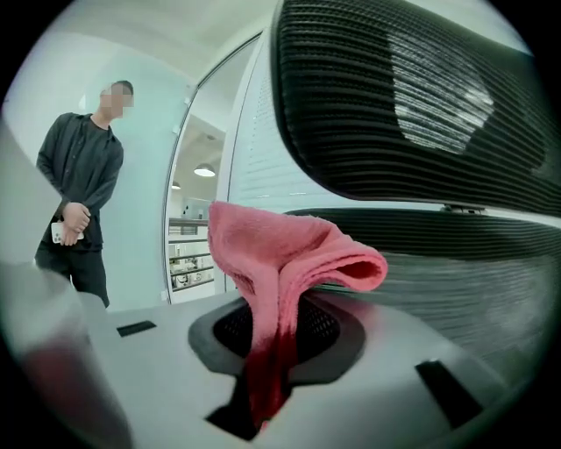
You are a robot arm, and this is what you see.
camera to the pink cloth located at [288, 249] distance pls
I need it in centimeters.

Roughly 6.8 centimeters.

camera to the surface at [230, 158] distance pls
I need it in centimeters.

Roughly 33.6 centimeters.

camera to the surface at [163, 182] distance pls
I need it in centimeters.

Roughly 84.4 centimeters.

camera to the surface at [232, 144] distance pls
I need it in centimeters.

Roughly 33.8 centimeters.

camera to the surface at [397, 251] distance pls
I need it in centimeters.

Roughly 9.4 centimeters.

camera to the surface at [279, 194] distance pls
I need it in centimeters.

Roughly 26.6 centimeters.

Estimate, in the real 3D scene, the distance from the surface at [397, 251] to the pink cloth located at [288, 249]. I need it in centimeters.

Roughly 10.3 centimeters.

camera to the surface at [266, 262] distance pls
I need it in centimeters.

Roughly 6.7 centimeters.

